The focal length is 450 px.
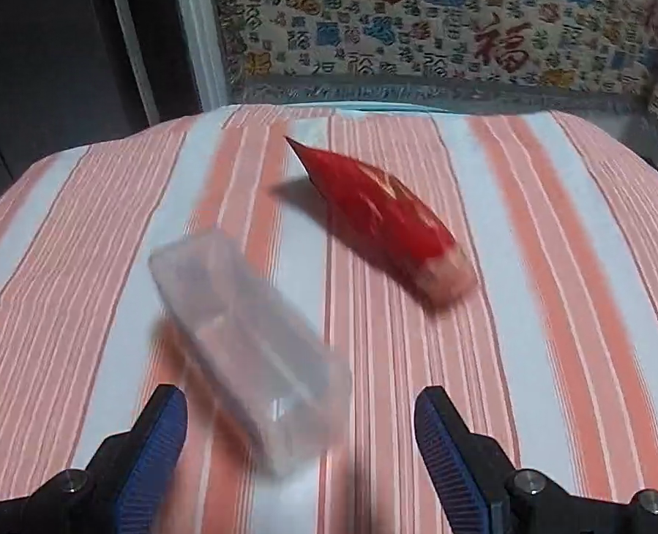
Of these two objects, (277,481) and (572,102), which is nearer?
(277,481)

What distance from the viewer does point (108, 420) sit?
0.544ft

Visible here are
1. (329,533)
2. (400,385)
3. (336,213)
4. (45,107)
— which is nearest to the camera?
(329,533)

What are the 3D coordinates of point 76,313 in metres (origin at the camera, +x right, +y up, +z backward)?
(-0.129, -0.024, -0.202)

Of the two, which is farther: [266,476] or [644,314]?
[644,314]

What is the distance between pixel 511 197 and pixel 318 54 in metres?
0.62

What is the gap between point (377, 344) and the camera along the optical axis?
0.19 m

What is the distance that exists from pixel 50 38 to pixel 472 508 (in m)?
0.93

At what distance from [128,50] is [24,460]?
0.75 metres

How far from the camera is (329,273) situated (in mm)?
220

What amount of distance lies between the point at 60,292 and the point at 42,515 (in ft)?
0.59

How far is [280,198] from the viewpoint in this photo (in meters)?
0.26

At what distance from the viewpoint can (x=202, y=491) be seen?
5.88 inches

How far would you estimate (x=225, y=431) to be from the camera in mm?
166

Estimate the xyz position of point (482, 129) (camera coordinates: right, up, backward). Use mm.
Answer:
(114, 100, -304)

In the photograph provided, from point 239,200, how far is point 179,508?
0.562ft

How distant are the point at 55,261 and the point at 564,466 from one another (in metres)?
0.28

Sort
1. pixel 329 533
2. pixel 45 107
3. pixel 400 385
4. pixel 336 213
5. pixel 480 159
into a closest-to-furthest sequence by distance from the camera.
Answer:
pixel 329 533, pixel 400 385, pixel 336 213, pixel 480 159, pixel 45 107

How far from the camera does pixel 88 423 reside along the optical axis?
164mm

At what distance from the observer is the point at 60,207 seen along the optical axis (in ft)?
0.83

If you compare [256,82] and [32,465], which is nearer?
[32,465]

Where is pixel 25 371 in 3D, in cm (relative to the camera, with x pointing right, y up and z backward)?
(-14.7, -5.1, -17.8)

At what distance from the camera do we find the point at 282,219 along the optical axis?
24.5cm
